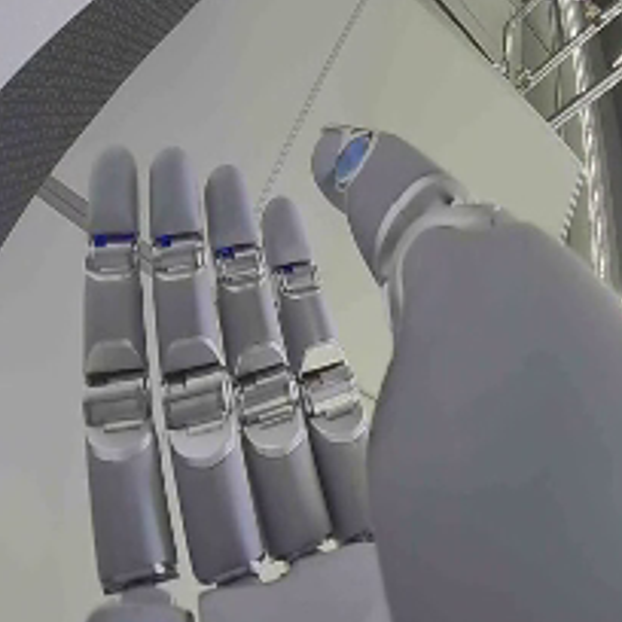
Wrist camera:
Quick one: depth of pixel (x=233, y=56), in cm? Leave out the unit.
122.8
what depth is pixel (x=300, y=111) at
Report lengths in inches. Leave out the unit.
55.0
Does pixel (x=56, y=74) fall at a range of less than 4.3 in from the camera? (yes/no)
No
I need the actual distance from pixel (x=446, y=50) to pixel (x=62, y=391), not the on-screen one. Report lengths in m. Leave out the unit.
1.406
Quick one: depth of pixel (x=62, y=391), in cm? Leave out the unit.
95.8
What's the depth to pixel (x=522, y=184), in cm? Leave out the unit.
134.0
